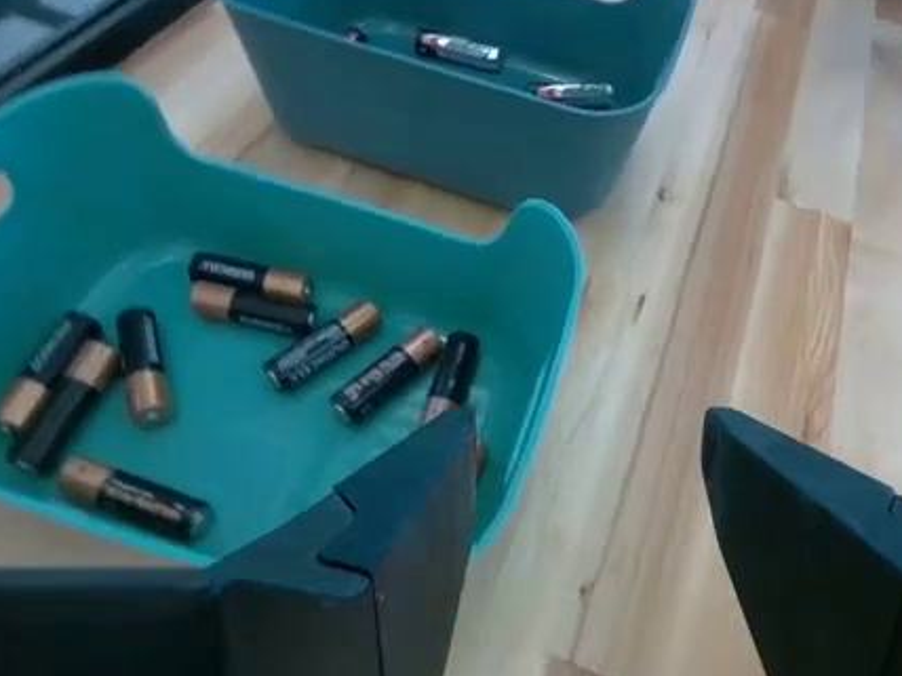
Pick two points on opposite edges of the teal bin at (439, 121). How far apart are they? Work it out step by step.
Physical size ≈ 20.4 cm
Opposite edges: (250, 56), (657, 93)
Size in pixels = √((657 − 250)² + (93 − 56)²) = 409 px
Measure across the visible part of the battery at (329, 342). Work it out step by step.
Physical size ≈ 4.8 cm
Opposite edges: (272, 380), (376, 312)
Size in pixels = √((376 − 272)² + (380 − 312)²) = 124 px
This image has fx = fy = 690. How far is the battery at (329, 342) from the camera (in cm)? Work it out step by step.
Depth = focal length × physical size / size in pixels = 690 × 4.8 / 124 = 26.7 cm
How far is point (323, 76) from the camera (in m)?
0.298
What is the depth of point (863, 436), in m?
0.293
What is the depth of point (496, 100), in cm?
27.6
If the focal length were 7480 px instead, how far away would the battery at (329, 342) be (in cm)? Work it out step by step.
Depth = focal length × physical size / size in pixels = 7480 × 4.8 / 124 = 289.5 cm
